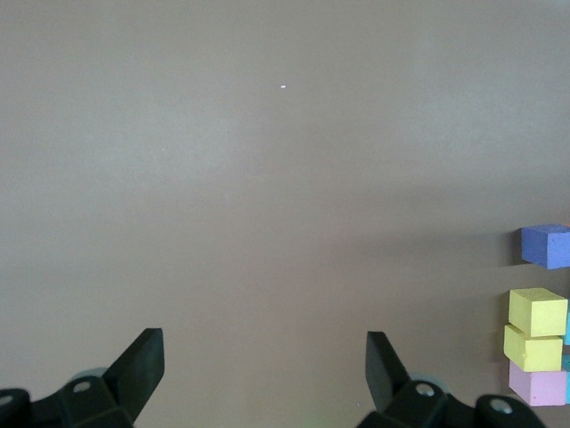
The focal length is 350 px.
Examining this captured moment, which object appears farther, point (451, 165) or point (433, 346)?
point (433, 346)

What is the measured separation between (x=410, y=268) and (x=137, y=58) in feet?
1.971

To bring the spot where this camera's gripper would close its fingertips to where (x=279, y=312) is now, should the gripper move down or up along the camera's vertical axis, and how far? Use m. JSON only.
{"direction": "down", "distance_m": 0.114}

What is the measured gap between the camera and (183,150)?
0.601 m

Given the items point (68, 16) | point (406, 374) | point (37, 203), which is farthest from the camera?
point (37, 203)

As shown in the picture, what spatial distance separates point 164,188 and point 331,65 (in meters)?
0.358

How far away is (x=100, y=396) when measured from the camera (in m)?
0.100

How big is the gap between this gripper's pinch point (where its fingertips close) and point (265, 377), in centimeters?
56.0

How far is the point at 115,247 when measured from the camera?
63.0 centimetres

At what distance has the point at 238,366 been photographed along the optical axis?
26.12 inches

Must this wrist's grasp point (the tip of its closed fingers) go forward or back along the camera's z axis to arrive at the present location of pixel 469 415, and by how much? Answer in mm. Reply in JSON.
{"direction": "back", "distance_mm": 64}

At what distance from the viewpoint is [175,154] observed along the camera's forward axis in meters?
0.602

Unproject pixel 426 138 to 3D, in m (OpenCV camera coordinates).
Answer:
(0.239, -0.137, 0.593)

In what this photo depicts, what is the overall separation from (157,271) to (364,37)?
0.547 m

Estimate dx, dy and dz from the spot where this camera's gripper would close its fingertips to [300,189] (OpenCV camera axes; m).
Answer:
(0.033, -0.112, 0.445)

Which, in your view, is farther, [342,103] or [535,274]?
[535,274]

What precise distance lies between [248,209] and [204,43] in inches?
11.39

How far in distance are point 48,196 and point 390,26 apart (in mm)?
664

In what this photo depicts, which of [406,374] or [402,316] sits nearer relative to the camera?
[406,374]

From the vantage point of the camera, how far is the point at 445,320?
64.4 cm

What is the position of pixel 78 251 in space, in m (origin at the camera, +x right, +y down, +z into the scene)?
(-0.385, 0.062, 0.632)

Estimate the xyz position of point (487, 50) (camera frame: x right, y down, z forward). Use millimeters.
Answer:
(333, -279, 570)

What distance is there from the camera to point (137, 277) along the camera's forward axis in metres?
0.638

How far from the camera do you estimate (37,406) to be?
4.05 inches

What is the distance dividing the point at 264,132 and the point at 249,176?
0.080m

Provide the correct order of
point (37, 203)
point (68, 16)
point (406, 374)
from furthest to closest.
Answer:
point (37, 203) → point (68, 16) → point (406, 374)

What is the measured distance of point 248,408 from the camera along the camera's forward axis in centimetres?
67.7
